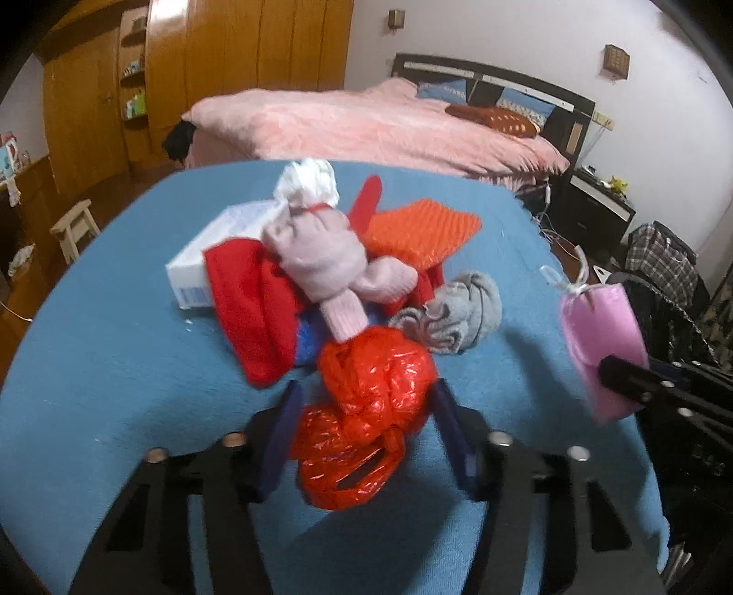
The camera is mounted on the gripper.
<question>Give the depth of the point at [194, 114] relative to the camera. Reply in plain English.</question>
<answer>Seen from the camera, the point at [194, 114] lies at a depth of 38.1 in.</answer>
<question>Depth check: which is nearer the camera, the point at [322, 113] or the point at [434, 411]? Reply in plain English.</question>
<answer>Comparing how far the point at [322, 113] and the point at [434, 411] are from the camera, the nearer is the point at [434, 411].</answer>
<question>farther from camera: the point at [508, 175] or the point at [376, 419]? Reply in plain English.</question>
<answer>Looking at the point at [508, 175] and the point at [376, 419], the one further back is the point at [508, 175].</answer>
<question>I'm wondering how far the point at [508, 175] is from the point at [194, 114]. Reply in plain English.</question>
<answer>From the point at [194, 114] to the point at [508, 175] it is 60.5 in.</answer>
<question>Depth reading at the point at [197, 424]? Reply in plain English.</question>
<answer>The distance between the lens and the point at [197, 424] is 4.6 in.</answer>
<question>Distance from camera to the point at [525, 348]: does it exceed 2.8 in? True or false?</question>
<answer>True.</answer>
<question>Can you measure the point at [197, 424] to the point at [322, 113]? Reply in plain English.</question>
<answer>The point at [197, 424] and the point at [322, 113] are 26.6 in apart.</answer>
